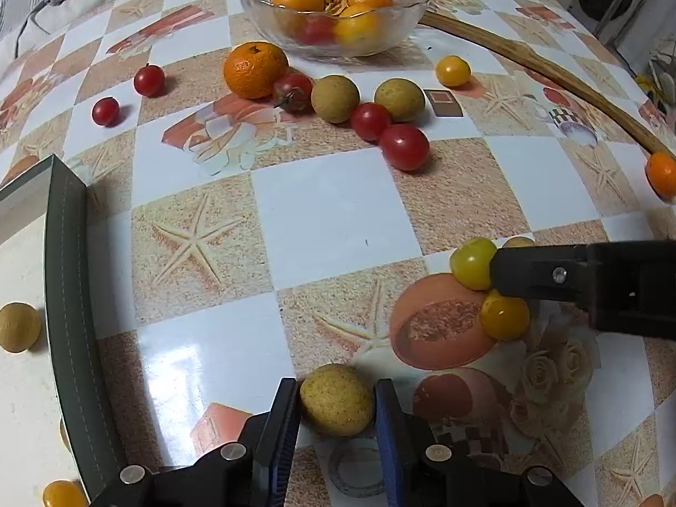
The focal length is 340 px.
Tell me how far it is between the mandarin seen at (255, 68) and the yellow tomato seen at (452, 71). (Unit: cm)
11.8 centimetres
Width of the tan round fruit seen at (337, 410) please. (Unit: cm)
2.4 centimetres
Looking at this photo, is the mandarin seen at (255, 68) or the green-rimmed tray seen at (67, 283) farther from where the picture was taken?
the mandarin
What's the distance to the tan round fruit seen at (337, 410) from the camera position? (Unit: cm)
10.5 centimetres
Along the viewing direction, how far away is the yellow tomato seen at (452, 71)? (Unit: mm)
163 millimetres
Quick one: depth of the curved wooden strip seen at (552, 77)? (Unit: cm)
18.8 centimetres
